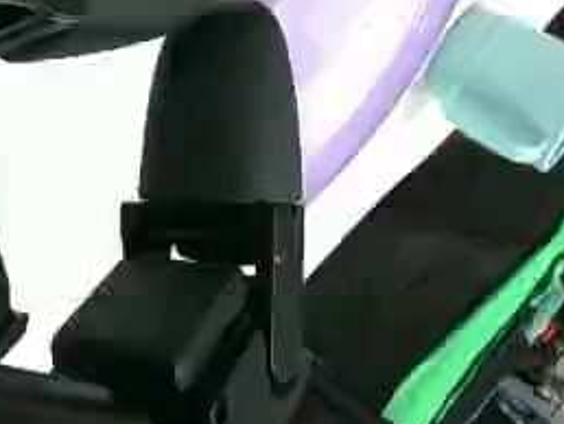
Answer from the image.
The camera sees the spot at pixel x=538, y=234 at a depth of 103 centimetres.
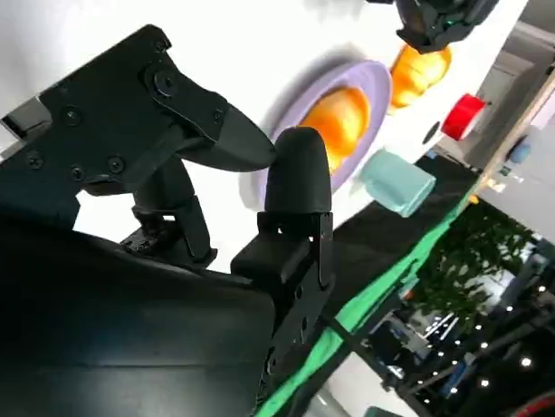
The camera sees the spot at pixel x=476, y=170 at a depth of 115 centimetres.
